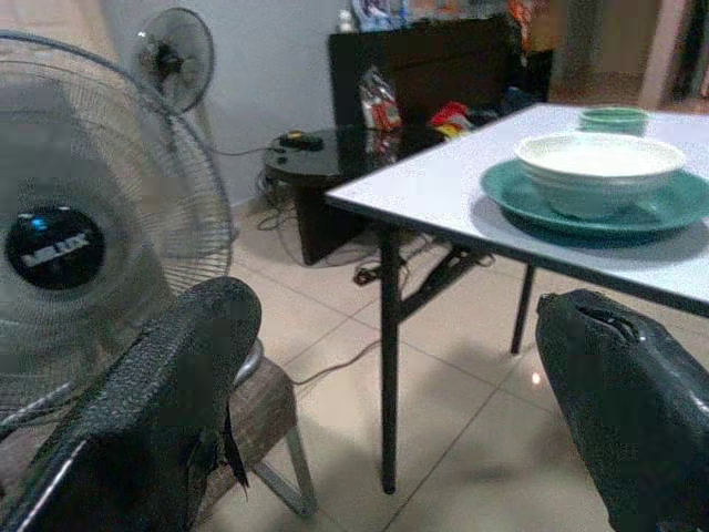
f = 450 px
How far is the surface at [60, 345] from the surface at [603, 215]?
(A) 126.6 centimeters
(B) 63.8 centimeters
B

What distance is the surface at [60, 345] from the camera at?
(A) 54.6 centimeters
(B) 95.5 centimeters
A

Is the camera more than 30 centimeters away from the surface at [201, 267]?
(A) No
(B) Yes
B

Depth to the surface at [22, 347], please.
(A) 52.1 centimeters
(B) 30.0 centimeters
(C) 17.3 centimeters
A

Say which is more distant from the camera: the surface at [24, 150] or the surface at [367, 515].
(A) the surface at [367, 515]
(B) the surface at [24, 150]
A

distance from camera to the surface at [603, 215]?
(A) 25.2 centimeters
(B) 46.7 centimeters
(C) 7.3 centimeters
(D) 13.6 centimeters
B

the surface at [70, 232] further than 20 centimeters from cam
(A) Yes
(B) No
A

